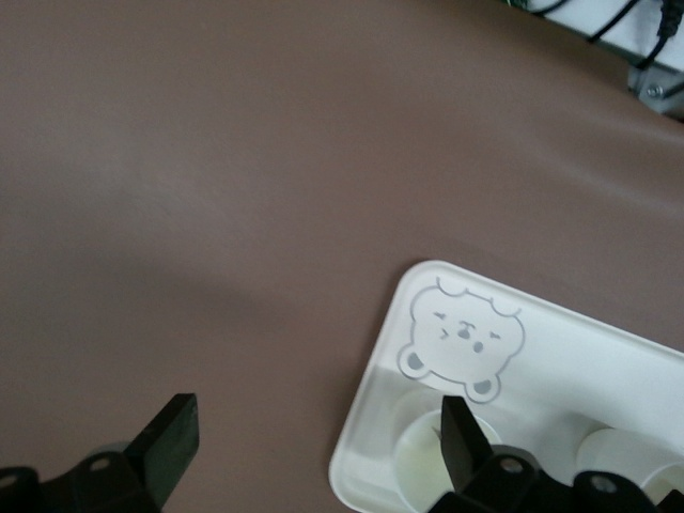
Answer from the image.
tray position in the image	column 599, row 352
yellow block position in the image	Not in frame
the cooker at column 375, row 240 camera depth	No cooker visible
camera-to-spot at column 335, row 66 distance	360 mm
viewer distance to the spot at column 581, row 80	364 mm
